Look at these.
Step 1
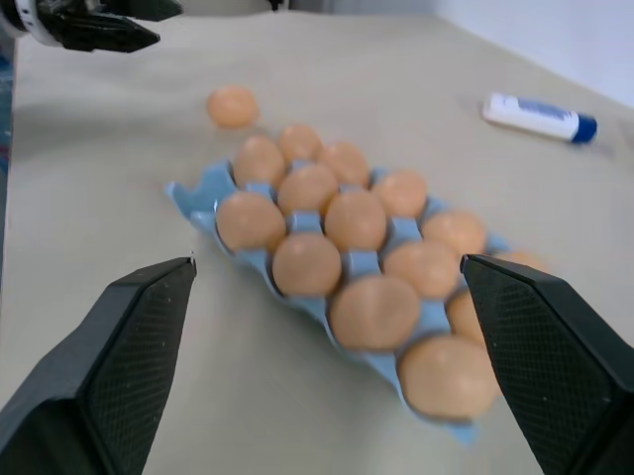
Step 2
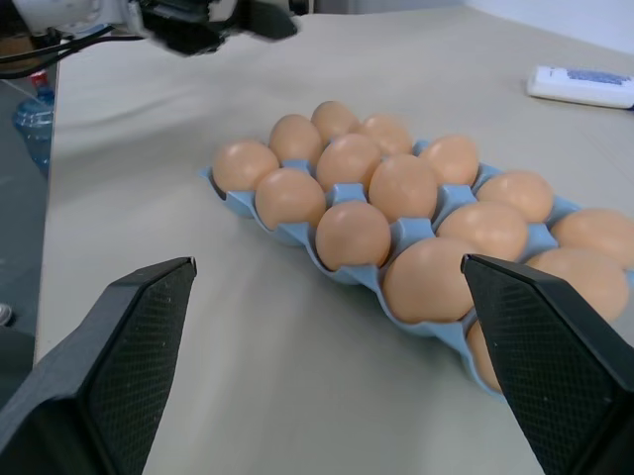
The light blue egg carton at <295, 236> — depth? 20.8 cm.
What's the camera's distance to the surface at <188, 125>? 38.1 cm.
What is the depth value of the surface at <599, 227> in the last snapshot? 20.5 cm.
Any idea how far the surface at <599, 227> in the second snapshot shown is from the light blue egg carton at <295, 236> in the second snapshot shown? 16.2 cm.
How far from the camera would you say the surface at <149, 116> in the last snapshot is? 39.6 cm.
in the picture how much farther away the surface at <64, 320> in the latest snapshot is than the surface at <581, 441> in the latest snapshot 14.7 cm.
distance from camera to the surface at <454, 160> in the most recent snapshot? 25.1 cm.
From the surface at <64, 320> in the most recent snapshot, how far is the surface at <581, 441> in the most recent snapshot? 22.8 cm.
